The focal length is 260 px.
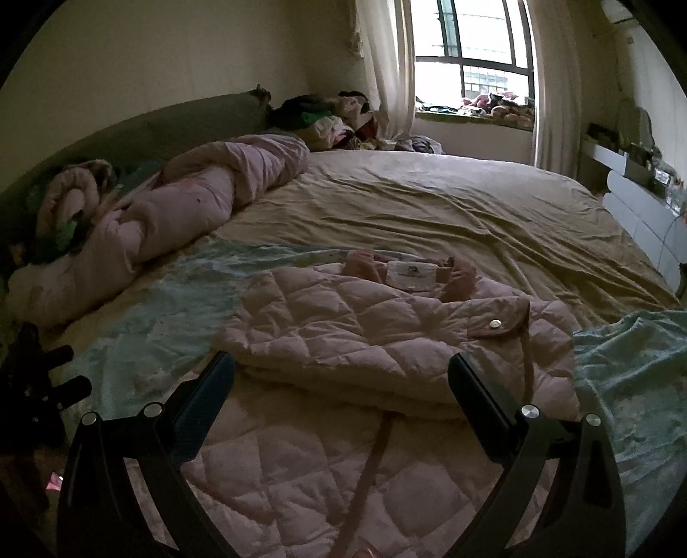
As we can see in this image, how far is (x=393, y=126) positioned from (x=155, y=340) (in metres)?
2.42

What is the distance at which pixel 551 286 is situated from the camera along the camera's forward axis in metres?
0.40

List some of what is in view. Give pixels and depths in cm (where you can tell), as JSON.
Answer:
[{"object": "coat", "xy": [386, 326], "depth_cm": 31.6}, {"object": "window", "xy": [477, 64]}]

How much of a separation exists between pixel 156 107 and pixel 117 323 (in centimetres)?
145.9

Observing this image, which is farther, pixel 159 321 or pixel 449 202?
pixel 449 202

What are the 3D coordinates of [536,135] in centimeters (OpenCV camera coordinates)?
(175.7, -132.1, 160.8)

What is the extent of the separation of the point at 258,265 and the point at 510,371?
0.53 m

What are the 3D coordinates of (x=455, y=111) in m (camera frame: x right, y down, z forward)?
(1.138, -1.696, 2.049)

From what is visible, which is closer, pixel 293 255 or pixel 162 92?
pixel 293 255

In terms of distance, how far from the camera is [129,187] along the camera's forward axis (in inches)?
25.39

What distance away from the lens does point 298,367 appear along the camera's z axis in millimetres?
278

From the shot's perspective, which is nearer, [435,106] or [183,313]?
[183,313]

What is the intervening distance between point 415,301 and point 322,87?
9.324 feet

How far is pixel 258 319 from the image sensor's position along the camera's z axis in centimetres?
35.5

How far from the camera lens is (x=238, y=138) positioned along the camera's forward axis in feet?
3.03

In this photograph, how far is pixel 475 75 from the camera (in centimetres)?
202.5

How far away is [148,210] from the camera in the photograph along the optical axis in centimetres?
60.4

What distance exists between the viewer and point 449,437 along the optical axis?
8.62 inches
